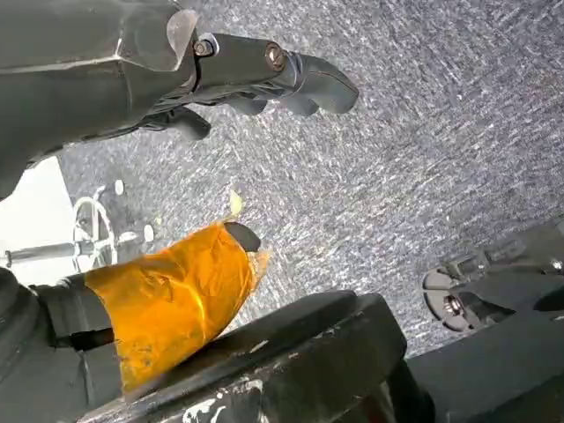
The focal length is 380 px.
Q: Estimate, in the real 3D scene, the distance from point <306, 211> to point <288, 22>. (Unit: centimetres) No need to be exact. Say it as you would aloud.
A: Thirty-six centimetres
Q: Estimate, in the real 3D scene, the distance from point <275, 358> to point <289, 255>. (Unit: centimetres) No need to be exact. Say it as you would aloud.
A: Sixty-eight centimetres
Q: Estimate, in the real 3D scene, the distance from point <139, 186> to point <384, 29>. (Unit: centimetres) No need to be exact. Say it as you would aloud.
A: Seventy-three centimetres
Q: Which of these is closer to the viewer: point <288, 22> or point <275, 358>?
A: Point <275, 358>
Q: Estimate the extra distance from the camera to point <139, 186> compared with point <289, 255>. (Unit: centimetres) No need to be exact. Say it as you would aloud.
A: Twenty-seven centimetres
